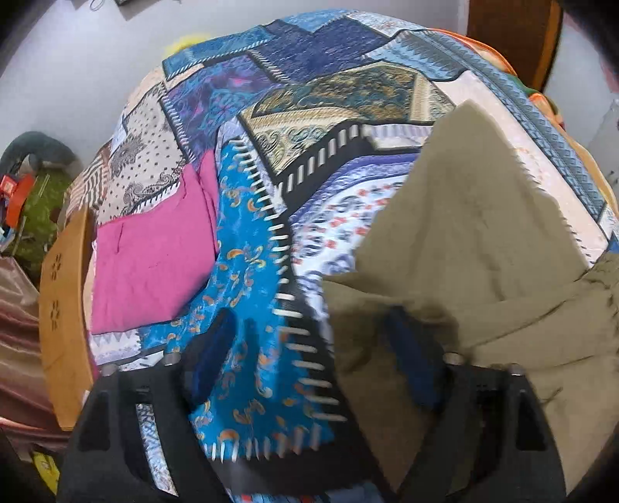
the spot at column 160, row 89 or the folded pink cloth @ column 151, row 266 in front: The folded pink cloth @ column 151, row 266.
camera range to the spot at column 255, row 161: 18.9 centimeters.
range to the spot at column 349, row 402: 8.8 centimeters.
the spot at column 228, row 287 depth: 16.1 centimeters.
